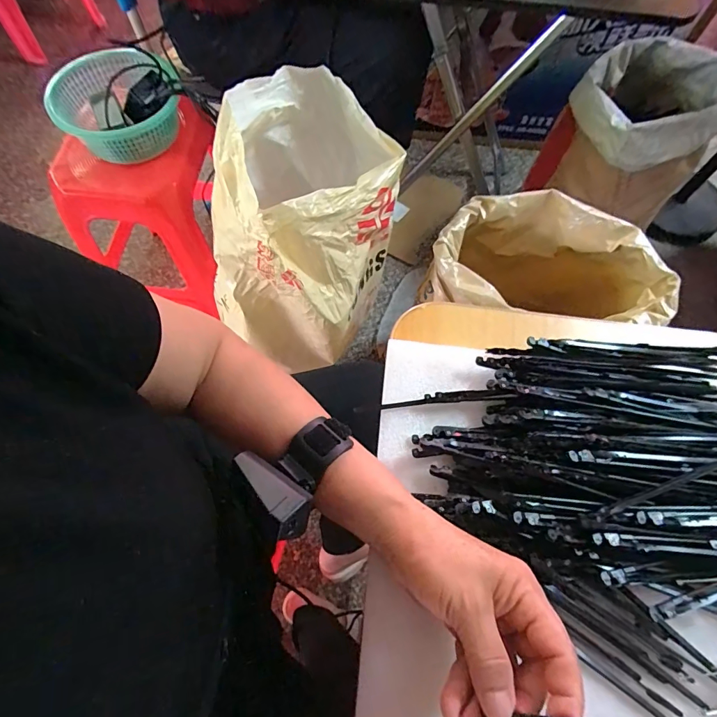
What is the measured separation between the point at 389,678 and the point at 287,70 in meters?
0.840

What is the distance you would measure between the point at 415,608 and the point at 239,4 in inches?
42.18

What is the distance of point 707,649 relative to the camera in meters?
0.288

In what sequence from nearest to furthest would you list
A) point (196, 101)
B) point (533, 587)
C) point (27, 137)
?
1. point (533, 587)
2. point (196, 101)
3. point (27, 137)

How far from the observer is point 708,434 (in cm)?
32.9

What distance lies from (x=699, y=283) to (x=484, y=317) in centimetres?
139.0

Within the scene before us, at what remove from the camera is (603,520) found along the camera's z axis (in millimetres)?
278

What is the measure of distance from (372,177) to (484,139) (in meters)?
1.003

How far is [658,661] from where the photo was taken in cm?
27.7

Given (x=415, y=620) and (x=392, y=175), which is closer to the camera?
(x=415, y=620)

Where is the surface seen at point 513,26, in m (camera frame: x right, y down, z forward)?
(0.416, -0.898, 1.188)

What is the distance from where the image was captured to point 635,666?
11.06 inches

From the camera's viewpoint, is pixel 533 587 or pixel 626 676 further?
pixel 626 676

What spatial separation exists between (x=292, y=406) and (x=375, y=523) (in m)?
0.107

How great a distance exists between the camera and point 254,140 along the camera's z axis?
0.776 m

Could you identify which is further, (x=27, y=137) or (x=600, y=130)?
(x=27, y=137)

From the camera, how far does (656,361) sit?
15.03 inches

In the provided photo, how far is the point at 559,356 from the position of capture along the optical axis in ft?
1.217

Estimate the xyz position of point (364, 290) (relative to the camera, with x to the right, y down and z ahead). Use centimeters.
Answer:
(1.0, -14.2, 88.6)

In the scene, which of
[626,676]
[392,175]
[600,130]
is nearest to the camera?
[626,676]

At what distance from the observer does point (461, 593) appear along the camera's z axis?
23.1 cm

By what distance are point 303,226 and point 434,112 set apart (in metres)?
1.121

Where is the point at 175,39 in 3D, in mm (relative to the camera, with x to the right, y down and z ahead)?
(-416, -718, 950)
